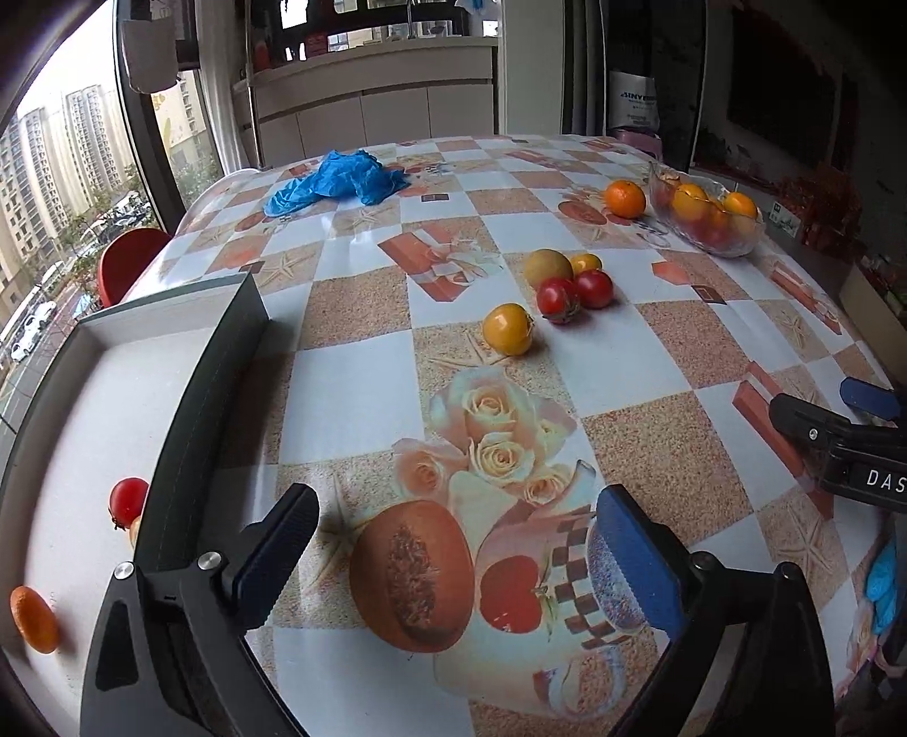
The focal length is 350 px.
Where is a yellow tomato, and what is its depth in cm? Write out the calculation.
Pixel: (509, 329)
Opposite edges: (490, 311), (528, 349)
Size in the image = √((528 − 490)² + (349 − 311)²) = 54 px
Physical size ≈ 2.4 cm
Depth = focal length × physical size / size in the image = 350 × 2.4 / 54 = 15.6 cm
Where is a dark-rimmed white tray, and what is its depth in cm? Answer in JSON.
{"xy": [187, 420], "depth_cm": 11.0}
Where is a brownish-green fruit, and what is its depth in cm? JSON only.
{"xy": [549, 267], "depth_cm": 17.4}
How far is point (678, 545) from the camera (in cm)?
6.7
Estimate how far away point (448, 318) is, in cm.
17.9
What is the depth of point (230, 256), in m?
0.26
